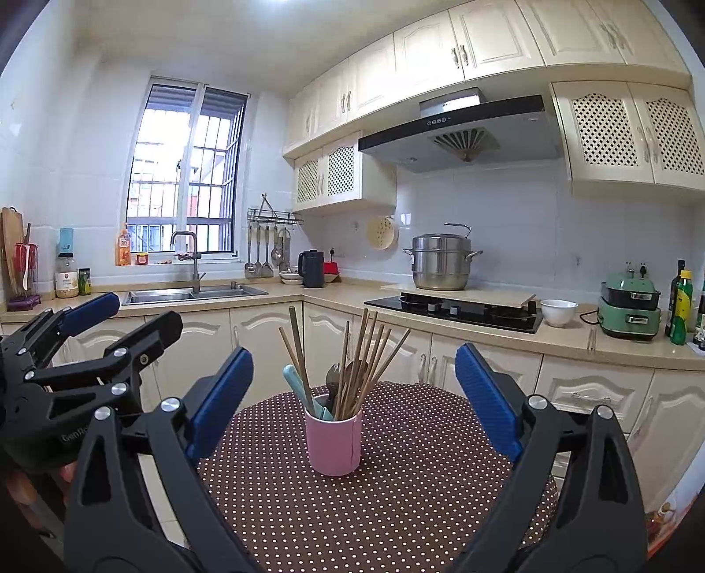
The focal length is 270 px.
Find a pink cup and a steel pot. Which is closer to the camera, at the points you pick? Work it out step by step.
Pink cup: at (334, 444), depth ≈ 31.2 cm
Steel pot: at (441, 257), depth ≈ 111.0 cm
Compare the depths: 31.2 < 111.0
Closer: pink cup
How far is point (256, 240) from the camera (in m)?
1.857
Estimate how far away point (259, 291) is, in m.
1.496
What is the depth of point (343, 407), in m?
0.352
